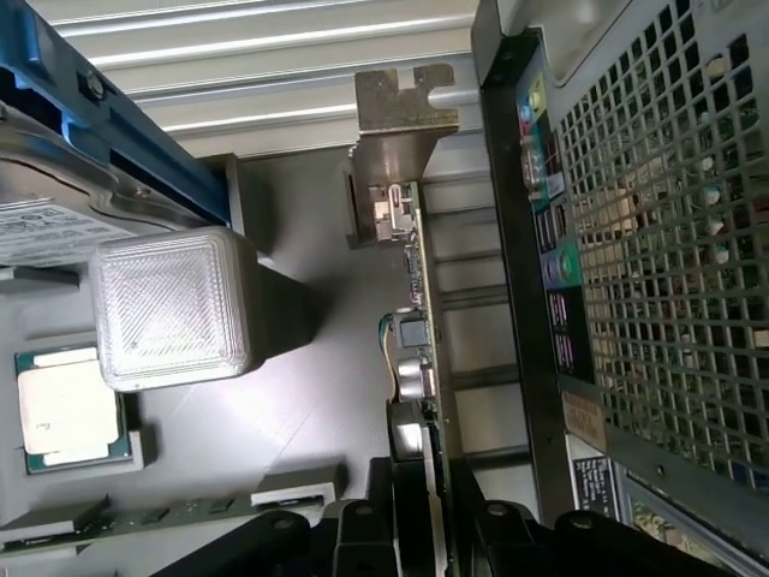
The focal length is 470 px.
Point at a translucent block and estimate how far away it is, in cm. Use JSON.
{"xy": [174, 307], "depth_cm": 8.9}
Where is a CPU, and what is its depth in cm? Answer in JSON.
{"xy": [66, 410], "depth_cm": 21.4}
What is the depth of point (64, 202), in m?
0.12
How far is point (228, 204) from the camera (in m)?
0.20
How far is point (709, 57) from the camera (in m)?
0.10
